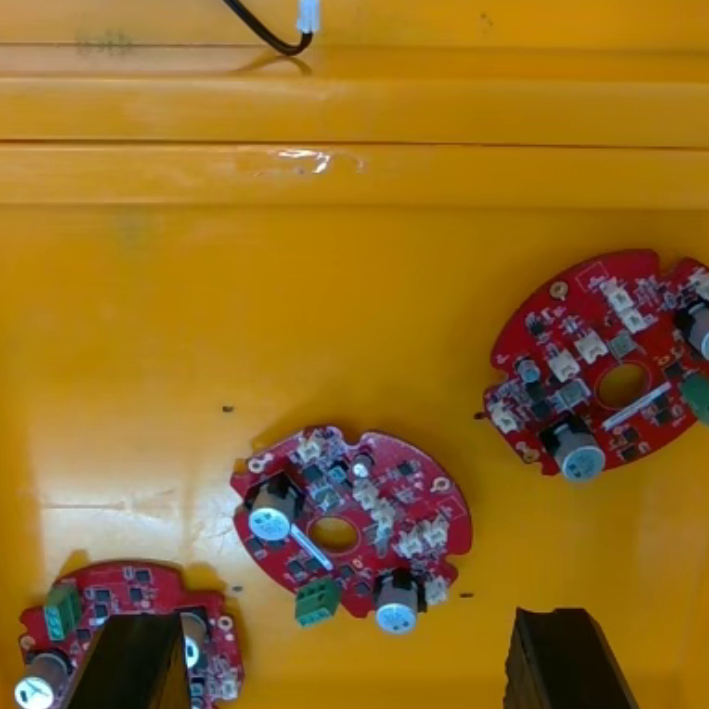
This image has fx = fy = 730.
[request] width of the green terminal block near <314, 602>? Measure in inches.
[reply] about 0.7 inches
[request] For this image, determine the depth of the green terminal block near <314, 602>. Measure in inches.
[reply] about 11.3 inches
